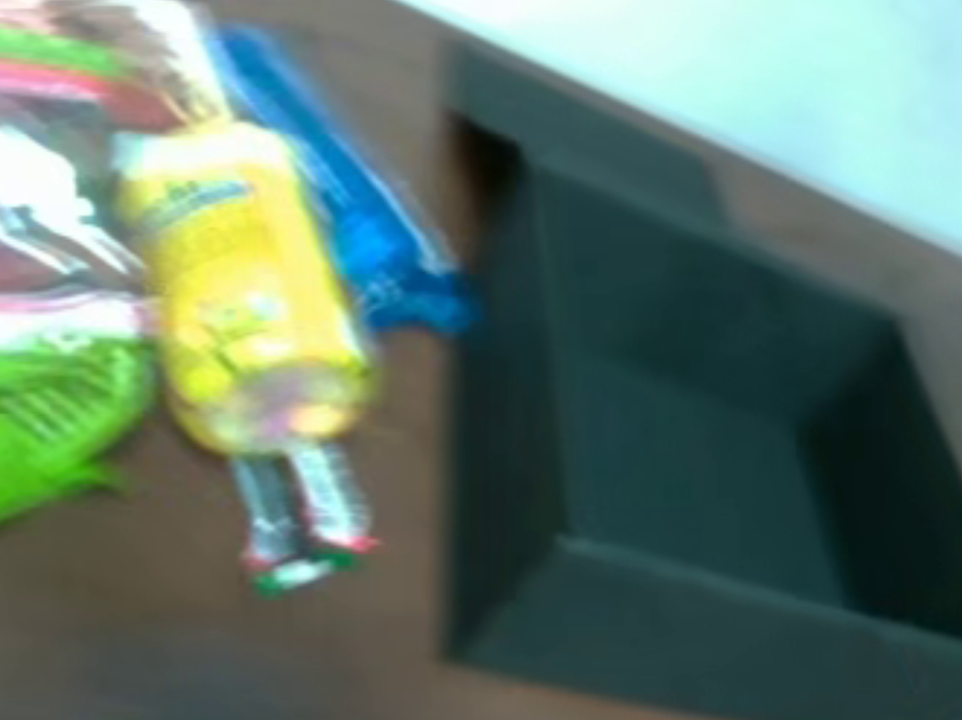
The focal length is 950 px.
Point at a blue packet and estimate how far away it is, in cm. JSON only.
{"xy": [395, 263], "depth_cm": 35.4}
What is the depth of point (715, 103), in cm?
67.2
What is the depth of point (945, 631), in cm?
36.5
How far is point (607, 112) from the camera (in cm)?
61.4
